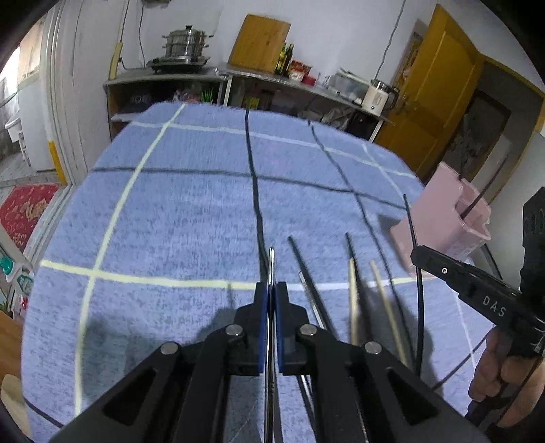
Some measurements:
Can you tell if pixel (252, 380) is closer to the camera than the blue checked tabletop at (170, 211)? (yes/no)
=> yes
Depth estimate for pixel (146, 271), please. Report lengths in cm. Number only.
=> 16.0
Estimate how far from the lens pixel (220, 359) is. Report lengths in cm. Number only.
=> 6.2
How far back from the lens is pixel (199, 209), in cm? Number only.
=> 21.9
